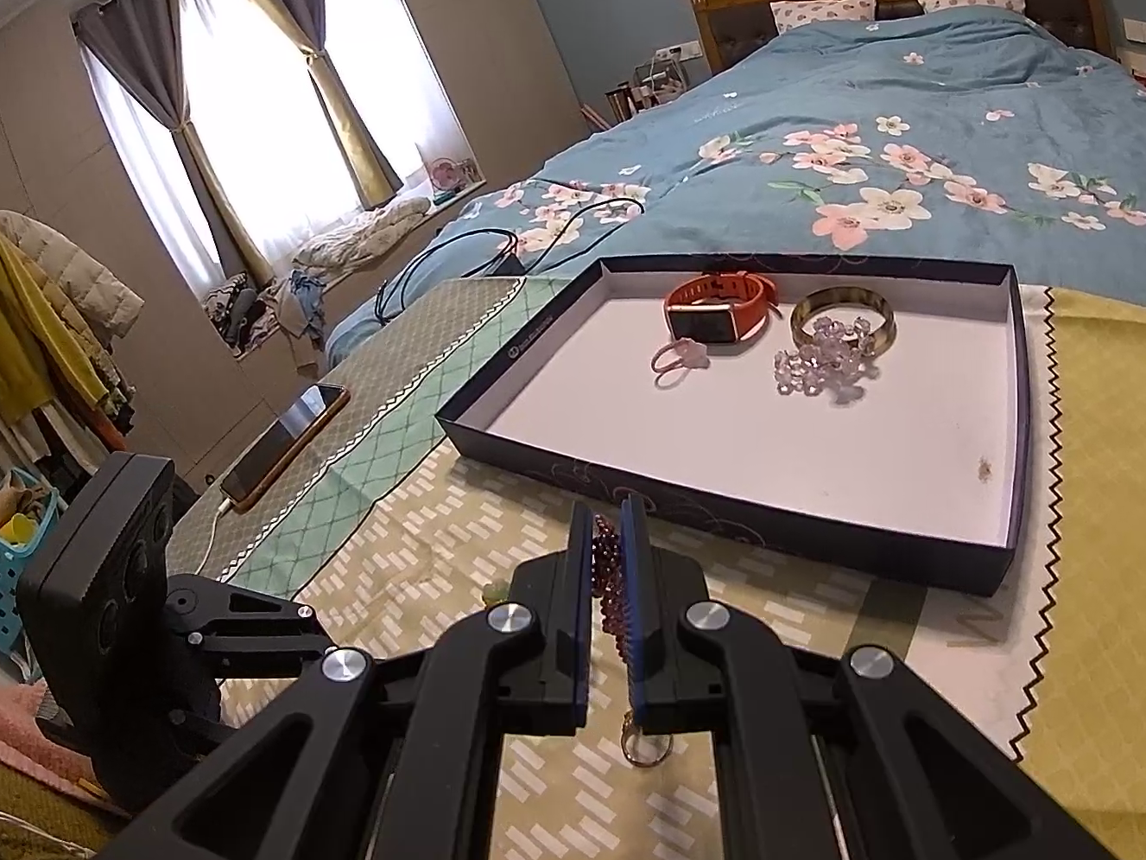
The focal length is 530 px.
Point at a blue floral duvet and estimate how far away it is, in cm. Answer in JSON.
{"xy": [945, 177], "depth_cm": 56.4}
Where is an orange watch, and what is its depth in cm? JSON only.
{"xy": [720, 311], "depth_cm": 30.3}
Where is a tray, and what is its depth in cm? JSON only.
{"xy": [1022, 410], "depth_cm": 16.5}
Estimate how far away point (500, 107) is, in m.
2.45
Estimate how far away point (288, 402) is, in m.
1.94
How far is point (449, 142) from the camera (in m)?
2.43
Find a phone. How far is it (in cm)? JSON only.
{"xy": [284, 445], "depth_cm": 41.6}
